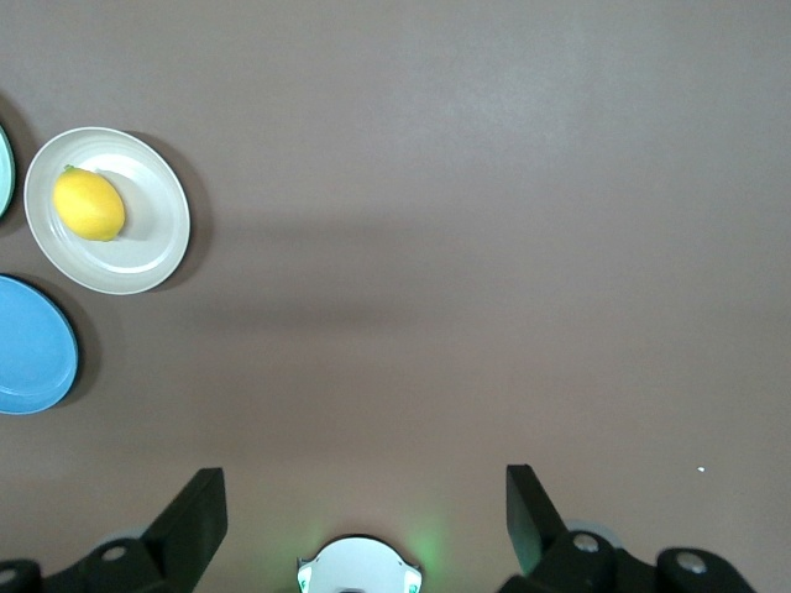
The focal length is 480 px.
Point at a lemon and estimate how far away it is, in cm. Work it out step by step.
Pixel: (90, 204)
Edges: (67, 226), (111, 183)
Apparent size = √((111 - 67)² + (226 - 183)²) = 62 px
Real size ≈ 6.8 cm
Depth = focal length × real size / apparent size = 480 × 6.8 / 62 = 52.6 cm
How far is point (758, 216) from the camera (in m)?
0.553
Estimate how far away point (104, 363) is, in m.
0.649
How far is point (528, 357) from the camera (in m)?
0.616
